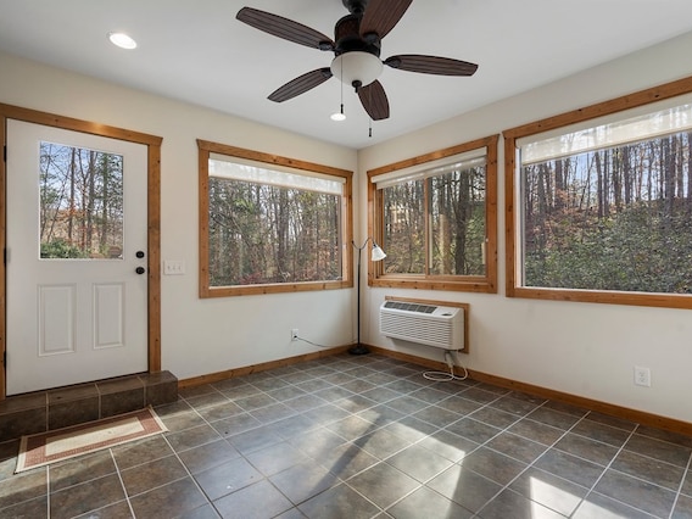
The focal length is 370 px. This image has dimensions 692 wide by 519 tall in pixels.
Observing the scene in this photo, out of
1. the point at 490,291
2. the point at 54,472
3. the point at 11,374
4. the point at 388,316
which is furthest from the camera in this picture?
the point at 388,316

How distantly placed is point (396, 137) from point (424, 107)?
0.88 meters

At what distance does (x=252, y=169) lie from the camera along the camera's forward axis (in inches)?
158

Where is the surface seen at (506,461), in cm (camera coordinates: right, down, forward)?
(94, 117, 211)

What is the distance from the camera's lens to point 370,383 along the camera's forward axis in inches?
139

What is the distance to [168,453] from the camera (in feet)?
7.44

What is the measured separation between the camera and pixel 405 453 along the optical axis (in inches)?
87.4

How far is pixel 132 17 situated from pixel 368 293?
358 centimetres

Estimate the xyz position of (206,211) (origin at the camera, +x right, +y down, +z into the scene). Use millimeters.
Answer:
(-1365, -474, 3640)

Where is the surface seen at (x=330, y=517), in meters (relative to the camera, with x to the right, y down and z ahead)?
(-0.07, 1.17, 1.67)

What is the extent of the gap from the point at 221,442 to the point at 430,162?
332 centimetres

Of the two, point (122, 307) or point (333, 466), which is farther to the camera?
point (122, 307)

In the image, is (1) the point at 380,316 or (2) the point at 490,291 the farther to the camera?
(1) the point at 380,316

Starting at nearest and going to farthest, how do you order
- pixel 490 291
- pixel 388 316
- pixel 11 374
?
pixel 11 374 < pixel 490 291 < pixel 388 316

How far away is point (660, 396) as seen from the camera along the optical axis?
248 cm

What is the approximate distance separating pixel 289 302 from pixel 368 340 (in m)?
1.28

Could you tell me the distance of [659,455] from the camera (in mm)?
2137

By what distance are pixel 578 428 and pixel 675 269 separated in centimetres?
131

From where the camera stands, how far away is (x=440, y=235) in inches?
162

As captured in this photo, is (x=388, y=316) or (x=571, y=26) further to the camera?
(x=388, y=316)

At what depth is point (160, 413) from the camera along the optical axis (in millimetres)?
2880

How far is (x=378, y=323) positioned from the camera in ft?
15.5

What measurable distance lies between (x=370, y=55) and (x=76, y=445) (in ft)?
9.79
